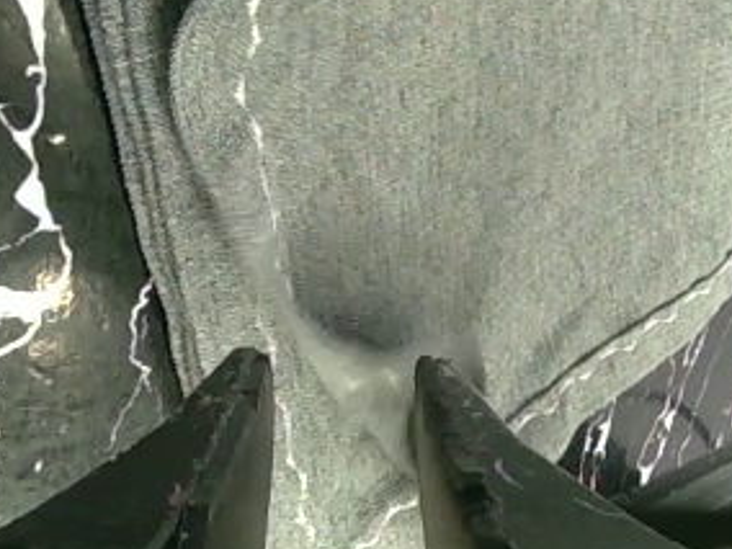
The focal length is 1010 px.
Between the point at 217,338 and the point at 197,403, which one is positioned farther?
the point at 217,338

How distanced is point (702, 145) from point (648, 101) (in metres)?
0.045

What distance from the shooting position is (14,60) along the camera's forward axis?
0.177 metres

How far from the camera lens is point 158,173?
20.0cm

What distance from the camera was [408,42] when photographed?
241 mm

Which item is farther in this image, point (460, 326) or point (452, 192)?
point (460, 326)

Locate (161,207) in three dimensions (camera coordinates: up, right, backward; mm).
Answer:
(14, -42, -205)

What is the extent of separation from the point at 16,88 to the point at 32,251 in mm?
33

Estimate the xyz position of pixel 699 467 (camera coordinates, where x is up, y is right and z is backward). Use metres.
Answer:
(-0.102, 0.177, -0.536)

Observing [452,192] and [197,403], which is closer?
[197,403]

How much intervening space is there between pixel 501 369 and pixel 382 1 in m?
0.134

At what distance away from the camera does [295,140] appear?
0.227 metres

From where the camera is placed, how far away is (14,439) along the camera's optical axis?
20.8 cm

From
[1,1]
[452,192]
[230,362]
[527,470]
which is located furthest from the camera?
[452,192]

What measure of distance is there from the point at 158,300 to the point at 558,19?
0.451 feet

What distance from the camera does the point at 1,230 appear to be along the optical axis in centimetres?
18.8

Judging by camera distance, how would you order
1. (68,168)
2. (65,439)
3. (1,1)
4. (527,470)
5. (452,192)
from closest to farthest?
1. (527,470)
2. (1,1)
3. (68,168)
4. (65,439)
5. (452,192)

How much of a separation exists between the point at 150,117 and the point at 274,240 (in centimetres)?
4.9

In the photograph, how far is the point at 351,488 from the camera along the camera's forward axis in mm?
291

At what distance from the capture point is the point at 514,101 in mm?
279

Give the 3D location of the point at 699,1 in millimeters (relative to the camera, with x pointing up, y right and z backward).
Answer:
(88, 108, -321)

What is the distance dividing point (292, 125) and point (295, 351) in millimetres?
58

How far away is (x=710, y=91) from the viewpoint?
348mm
